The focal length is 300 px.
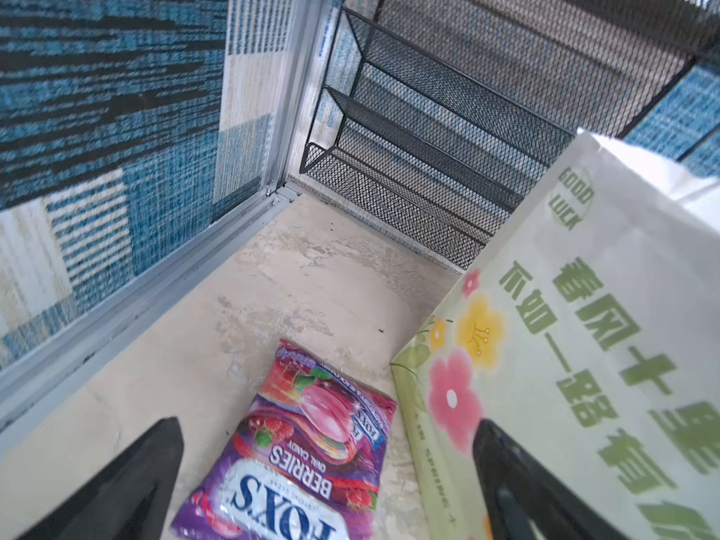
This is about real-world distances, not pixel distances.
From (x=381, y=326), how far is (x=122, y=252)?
0.32 m

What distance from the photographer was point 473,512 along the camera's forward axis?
8.83 inches

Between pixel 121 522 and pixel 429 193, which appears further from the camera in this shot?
pixel 429 193

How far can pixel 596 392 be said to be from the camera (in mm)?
153

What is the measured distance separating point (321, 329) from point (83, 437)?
0.22m

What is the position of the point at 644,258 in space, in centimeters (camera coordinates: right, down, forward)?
(11.8, -0.5, 14.3)

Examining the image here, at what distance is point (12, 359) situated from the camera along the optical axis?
9.69 inches

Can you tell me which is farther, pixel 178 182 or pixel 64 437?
pixel 178 182

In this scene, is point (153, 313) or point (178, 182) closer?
point (153, 313)

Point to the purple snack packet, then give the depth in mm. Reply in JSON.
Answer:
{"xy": [307, 445], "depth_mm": 242}

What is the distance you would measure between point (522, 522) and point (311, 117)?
49.5cm

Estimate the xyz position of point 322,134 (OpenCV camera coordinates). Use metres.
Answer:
(-0.064, -0.203, 0.475)

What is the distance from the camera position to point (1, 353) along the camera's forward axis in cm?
23.5

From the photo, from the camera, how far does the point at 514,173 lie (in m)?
0.45

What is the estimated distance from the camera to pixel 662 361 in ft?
0.44

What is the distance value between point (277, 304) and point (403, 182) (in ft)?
0.92

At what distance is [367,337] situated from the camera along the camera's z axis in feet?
1.23

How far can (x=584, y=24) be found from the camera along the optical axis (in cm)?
36.3
